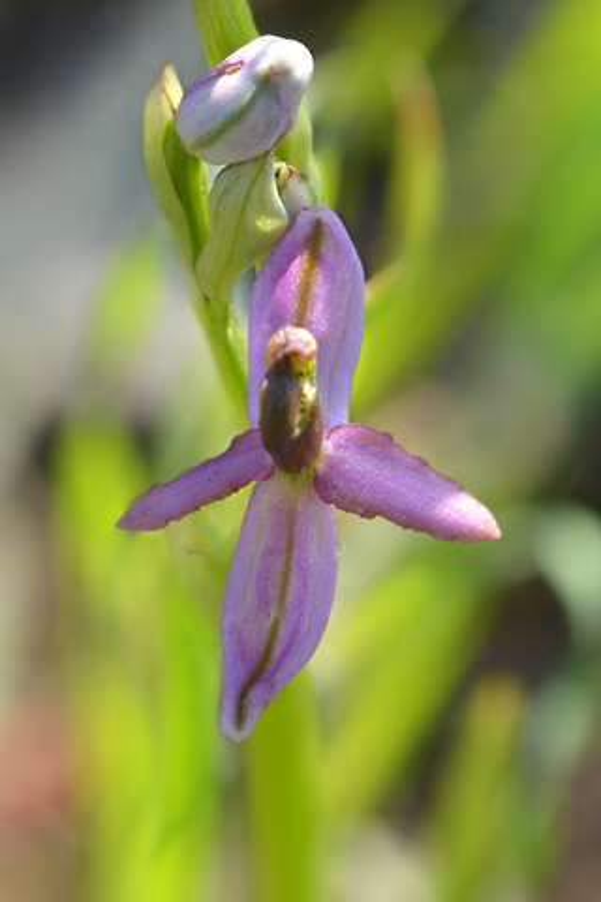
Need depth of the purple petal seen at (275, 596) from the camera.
7.5 cm.
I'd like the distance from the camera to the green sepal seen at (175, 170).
8.1 cm.
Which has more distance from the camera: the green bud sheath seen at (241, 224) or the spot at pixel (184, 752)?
The spot at pixel (184, 752).
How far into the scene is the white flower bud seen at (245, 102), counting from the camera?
7.3 cm.
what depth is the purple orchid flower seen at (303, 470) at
7.7 cm.
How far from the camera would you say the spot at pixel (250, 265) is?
7.9 cm.
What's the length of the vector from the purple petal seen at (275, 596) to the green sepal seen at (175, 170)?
2.2 cm.
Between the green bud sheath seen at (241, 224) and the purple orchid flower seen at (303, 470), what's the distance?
1.2 cm.
